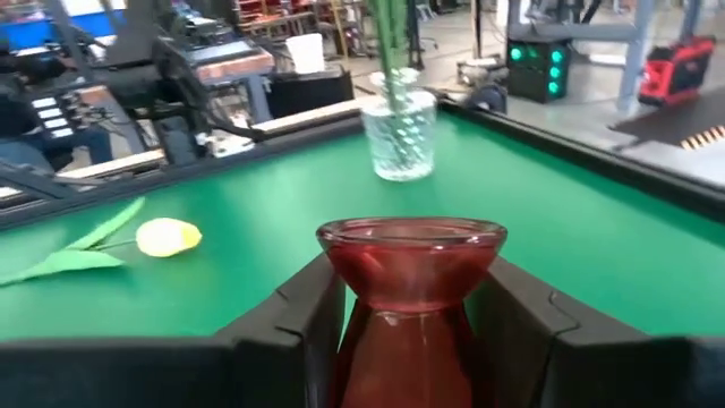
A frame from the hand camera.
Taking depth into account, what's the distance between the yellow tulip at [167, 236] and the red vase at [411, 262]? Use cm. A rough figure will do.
29 centimetres.
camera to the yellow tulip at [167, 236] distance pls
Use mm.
309 millimetres.
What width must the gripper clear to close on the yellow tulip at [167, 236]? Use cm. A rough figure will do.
3 centimetres.
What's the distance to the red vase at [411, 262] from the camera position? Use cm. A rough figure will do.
7 centimetres.
